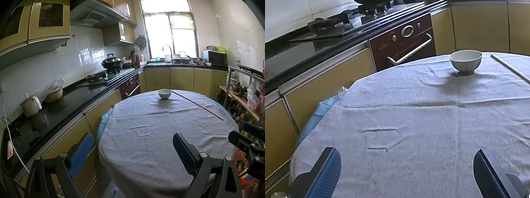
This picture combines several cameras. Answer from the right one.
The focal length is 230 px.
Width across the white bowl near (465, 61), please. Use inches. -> roughly 3.9 inches
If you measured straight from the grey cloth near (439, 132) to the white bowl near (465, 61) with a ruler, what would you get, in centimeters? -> Roughly 30.3 centimeters in a straight line.
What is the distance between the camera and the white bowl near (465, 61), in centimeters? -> The camera is 72.9 centimeters from the white bowl near (465, 61).
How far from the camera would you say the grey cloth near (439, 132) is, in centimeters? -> Around 52.0 centimeters.
